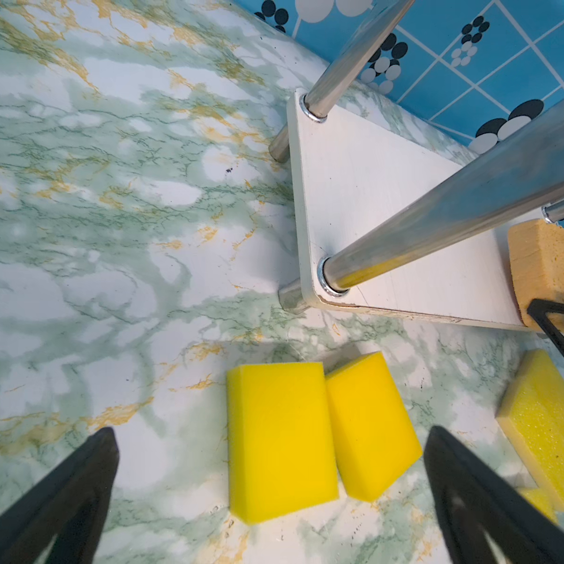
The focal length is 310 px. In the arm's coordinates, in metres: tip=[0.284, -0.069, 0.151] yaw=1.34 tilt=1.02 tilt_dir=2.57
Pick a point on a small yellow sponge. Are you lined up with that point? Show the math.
Small yellow sponge: at (377, 443)
Going straight down, the gripper lands at: (162, 437)
Offset right in the image ≈ 0.163 m
Offset up in the image ≈ -0.005 m
Image right, in the arm's axes = (cos(yaw), sin(yaw)) = (cos(1.34), sin(1.34)) = (0.229, 0.973)
Image up, in the arm's axes = (-sin(yaw), cos(yaw)) = (-0.973, 0.229)
Move = offset right × image right + offset up × image up = 0.163 × (0.229, 0.973) + (-0.005) × (-0.973, 0.229) = (0.042, 0.157) m
New position = tip + move = (0.284, -0.069) + (0.042, 0.157) = (0.326, 0.088) m
Distance to move = √(0.042² + 0.157²) = 0.163 m
Lined up (within 0.02 m)? 0.163 ≥ 0.02, so no
